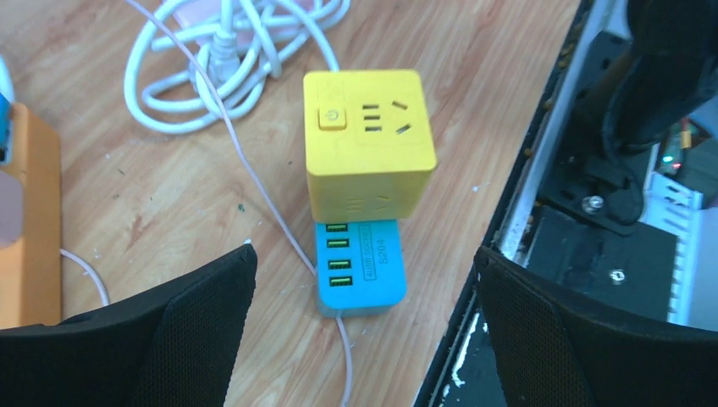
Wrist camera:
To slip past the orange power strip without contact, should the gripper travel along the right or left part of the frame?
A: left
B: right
B
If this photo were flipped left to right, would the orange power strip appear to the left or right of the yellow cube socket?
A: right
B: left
A
